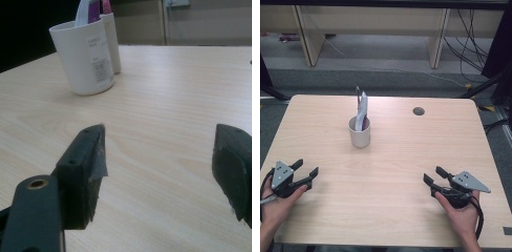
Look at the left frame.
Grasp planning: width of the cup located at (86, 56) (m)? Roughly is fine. 0.07 m
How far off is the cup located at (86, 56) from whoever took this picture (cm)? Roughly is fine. 31 cm
